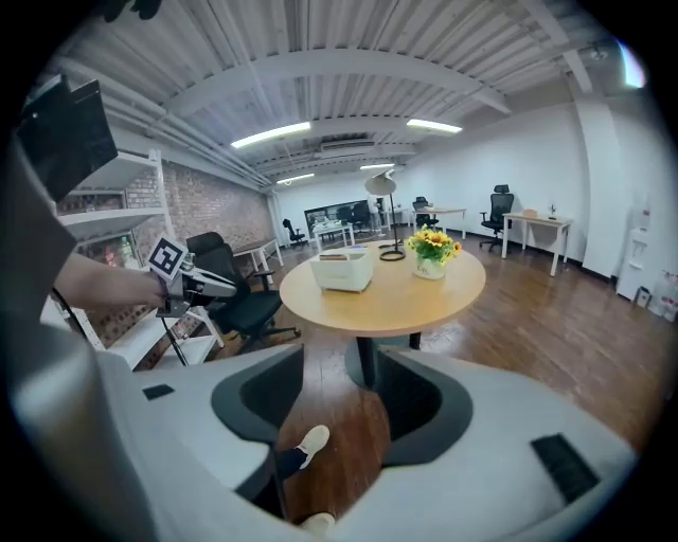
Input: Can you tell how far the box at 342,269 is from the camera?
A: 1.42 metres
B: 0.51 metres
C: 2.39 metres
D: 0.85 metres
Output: B: 0.51 metres
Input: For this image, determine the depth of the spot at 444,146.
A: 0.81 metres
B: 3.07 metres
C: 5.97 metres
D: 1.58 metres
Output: B: 3.07 metres
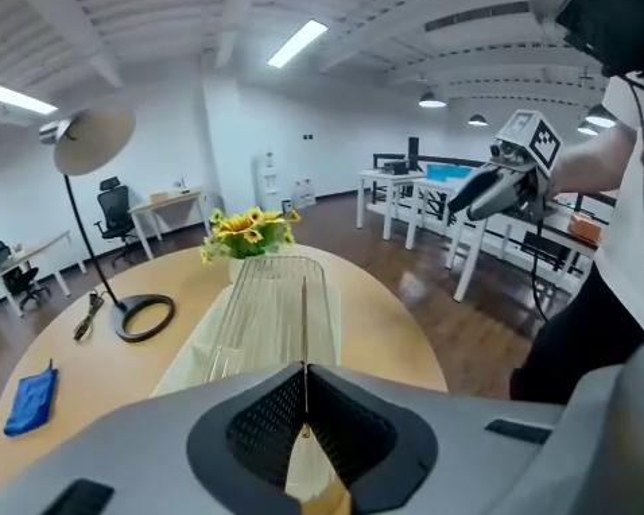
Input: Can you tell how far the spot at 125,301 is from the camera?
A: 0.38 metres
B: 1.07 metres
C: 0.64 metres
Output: A: 0.38 metres
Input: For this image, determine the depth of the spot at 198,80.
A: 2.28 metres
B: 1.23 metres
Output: A: 2.28 metres
